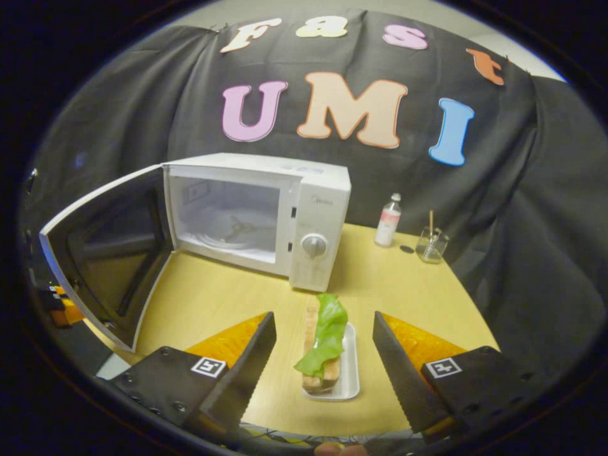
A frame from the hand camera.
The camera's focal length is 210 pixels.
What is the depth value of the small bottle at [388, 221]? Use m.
0.603

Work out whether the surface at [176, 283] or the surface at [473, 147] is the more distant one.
surface at [473, 147]

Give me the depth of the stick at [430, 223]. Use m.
0.595

